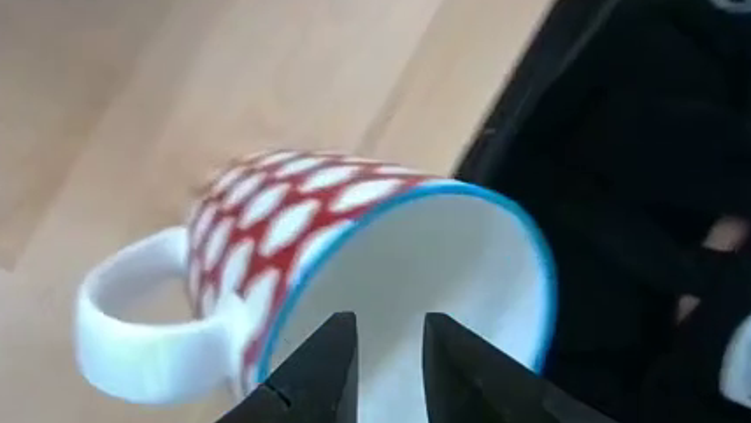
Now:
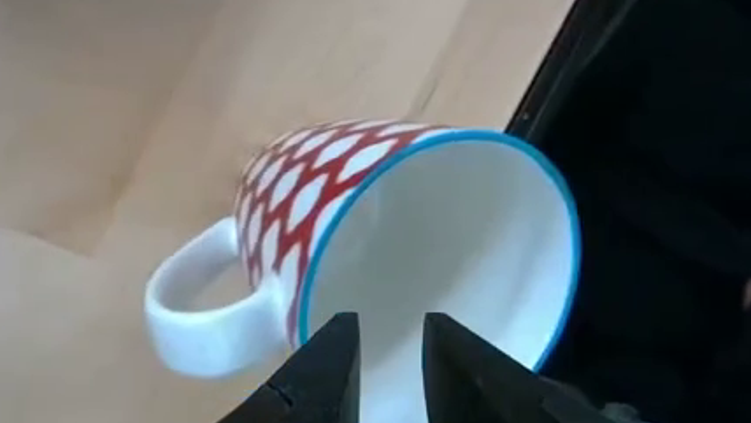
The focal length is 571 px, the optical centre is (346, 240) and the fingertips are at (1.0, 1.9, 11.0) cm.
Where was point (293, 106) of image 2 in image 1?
[249, 117]
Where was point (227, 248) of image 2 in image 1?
[172, 259]
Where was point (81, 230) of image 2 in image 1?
[0, 240]
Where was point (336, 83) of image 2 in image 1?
[293, 93]
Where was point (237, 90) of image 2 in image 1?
[186, 96]
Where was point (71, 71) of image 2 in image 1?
out of view
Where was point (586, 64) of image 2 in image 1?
[549, 85]
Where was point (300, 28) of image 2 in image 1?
[258, 33]
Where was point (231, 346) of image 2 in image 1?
[174, 372]
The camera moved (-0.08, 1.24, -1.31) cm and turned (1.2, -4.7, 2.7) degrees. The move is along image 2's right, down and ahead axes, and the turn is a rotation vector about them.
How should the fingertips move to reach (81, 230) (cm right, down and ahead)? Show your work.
Match in image 1: (0, 240)
Lens distortion: small
Corrected for the turn = (0, 240) rotated by (-1.2, 4.7, -2.7) degrees = (62, 266)
Parallax in y = 266 − 230 = 36 px
Pixels from centre = 266 − 240 = 26 px
Depth = (focal length × move down − pixels from centre × move ahead) / parallax = (571 × 1.24 − 26 × (-1.31)) / 36 = (708.04 − (-34.06)) / 36 = 742.1 / 36 = 20.6 cm
Right of the camera = (x − centre x) × depth / focal length = (81 − 346) × 20.6 / 571 = -9.6 cm
Down from the camera = (y − centre y) × depth / focal length = (230 − 240) × 20.6 / 571 = -0.4 cm
Offset = (right, down, depth) − fingertips = (-9.6, -0.4, 20.6) − (1.0, 1.9, 11.0) = (-10.6, -2.3, 9.6) cm
If I closed now, would that point be between the fingertips? no
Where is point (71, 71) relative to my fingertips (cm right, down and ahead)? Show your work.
Match in image 1: out of view, so can't triangulate
Estimated depth ≈ 18.8 cm
Right of the camera ≈ -9.2 cm
Down from the camera ≈ -5.6 cm
Offset = (right, down, depth) − fingertips = (-9.2, -5.6, 18.8) − (1.0, 1.9, 11.0) = (-10.2, -7.5, 7.8) cm
If I closed now, would that point be between the fingertips? no
